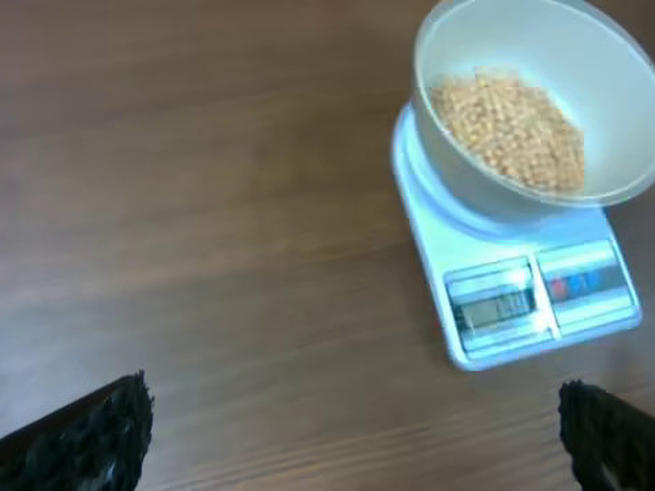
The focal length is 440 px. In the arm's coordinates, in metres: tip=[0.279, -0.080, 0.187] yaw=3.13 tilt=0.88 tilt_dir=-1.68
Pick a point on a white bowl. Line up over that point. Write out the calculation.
White bowl: pixel (551, 40)
Spot straight below the gripper: (326, 428)
Offset right in the image: about 0.151 m
Offset up in the image: about 0.263 m
Image right, in the arm's axes = (cos(yaw), sin(yaw)) = (cos(3.13), sin(3.13)) = (-1.000, 0.012)
Image up, in the arm's axes = (-sin(yaw), cos(yaw)) = (-0.012, -1.000)
Move = offset right * image right + offset up * image up = 0.151 * (-1.000, 0.012) + 0.263 * (-0.012, -1.000) = (-0.154, -0.261) m
New position = tip + move = (0.279, -0.080) + (-0.154, -0.261) = (0.125, -0.341) m
Distance to move = sqrt((-0.154)^2 + (-0.261)^2) = 0.303 m
Lined up already (within 0.02 m)? 0.303 >= 0.02, so no
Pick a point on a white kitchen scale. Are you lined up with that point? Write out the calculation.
White kitchen scale: pixel (531, 285)
Spot straight below the gripper: (326, 428)
Offset right in the image: about 0.139 m
Offset up in the image: about 0.094 m
Image right, in the arm's axes = (cos(yaw), sin(yaw)) = (cos(3.13), sin(3.13)) = (-1.000, 0.012)
Image up, in the arm's axes = (-sin(yaw), cos(yaw)) = (-0.012, -1.000)
Move = offset right * image right + offset up * image up = 0.139 * (-1.000, 0.012) + 0.094 * (-0.012, -1.000) = (-0.140, -0.092) m
New position = tip + move = (0.279, -0.080) + (-0.140, -0.092) = (0.139, -0.172) m
Distance to move = sqrt((-0.140)^2 + (-0.092)^2) = 0.168 m
Lined up (within 0.02 m)? 0.168 >= 0.02, so no
